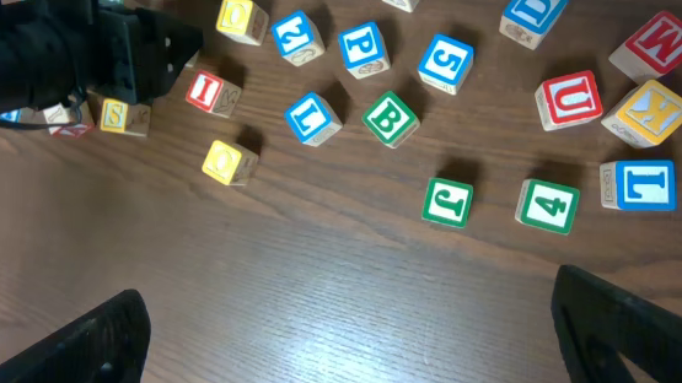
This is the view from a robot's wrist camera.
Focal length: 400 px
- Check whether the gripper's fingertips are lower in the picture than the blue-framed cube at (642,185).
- Yes.
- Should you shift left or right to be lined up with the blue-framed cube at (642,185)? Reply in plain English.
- Aligning the TCP with the blue-framed cube at (642,185) requires a shift to the right.
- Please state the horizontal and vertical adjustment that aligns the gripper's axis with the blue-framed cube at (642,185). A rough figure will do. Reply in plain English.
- Aligning the claw with the blue-framed cube at (642,185) in the gripper's own frame takes 19cm to the right and 4cm down.
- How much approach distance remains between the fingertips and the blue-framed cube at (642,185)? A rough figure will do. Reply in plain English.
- The approach depth from the fingertips to the blue-framed cube at (642,185) is about 14cm.
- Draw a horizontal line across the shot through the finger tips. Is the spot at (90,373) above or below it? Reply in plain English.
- The spot at (90,373) appears below the finger tips in the shot.
